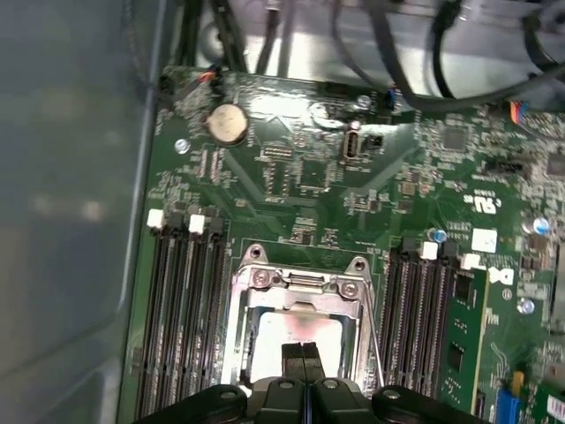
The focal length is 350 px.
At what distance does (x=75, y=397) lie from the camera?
0.482ft

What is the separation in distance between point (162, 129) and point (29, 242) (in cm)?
10.0

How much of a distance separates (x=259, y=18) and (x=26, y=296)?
186 mm

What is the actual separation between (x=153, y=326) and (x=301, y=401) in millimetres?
115

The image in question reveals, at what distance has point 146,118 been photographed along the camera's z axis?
183 millimetres

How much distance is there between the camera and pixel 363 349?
7.28 inches

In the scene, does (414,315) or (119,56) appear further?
(414,315)

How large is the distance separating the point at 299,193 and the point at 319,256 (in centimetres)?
3.6

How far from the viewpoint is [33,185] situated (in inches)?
4.19

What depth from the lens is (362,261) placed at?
0.187 m

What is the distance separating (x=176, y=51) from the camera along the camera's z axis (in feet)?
0.667

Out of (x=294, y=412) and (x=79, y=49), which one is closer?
(x=294, y=412)

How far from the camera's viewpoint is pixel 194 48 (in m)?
0.206

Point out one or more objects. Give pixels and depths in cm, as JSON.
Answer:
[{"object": "cpu", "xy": [283, 332], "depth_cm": 17.9}]

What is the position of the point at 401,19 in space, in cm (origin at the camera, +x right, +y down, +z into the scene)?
(7.1, -11.6, 20.5)

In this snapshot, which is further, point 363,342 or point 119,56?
point 363,342

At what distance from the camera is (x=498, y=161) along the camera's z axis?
0.189 meters

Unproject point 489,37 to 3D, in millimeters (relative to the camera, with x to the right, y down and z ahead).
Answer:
(124, -105, 205)
